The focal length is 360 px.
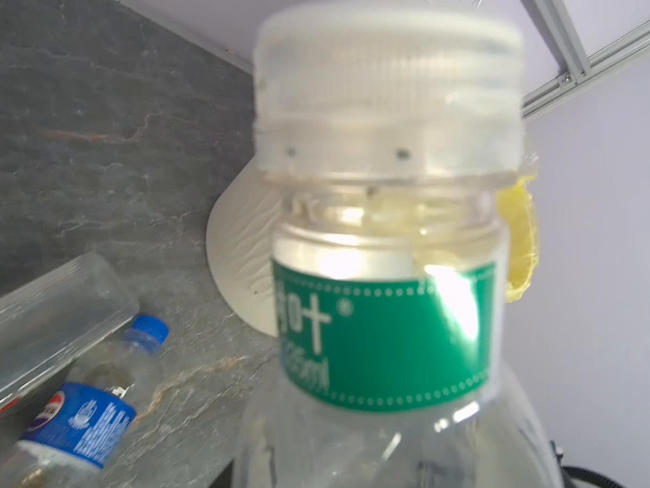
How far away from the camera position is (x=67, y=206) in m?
0.38

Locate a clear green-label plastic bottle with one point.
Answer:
[386, 339]

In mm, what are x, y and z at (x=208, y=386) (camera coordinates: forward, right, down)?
(404, -120, 144)

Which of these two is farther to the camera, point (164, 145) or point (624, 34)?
point (624, 34)

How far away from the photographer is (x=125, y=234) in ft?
1.34

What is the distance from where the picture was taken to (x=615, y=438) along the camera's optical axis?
0.55 meters

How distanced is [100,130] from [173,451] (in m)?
0.32

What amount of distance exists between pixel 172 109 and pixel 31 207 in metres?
0.19

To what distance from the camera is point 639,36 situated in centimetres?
58.7

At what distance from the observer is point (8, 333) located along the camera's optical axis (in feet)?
0.92

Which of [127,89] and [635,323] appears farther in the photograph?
[635,323]

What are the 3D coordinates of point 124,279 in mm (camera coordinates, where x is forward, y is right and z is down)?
(392, -193, 34)

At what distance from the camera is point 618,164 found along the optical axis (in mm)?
609

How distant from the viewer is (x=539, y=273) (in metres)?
0.68

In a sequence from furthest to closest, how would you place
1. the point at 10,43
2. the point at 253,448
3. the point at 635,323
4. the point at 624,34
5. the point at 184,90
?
the point at 624,34, the point at 635,323, the point at 184,90, the point at 10,43, the point at 253,448

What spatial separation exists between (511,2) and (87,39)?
1.914 feet

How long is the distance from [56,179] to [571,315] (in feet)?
2.60

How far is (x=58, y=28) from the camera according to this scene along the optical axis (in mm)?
436
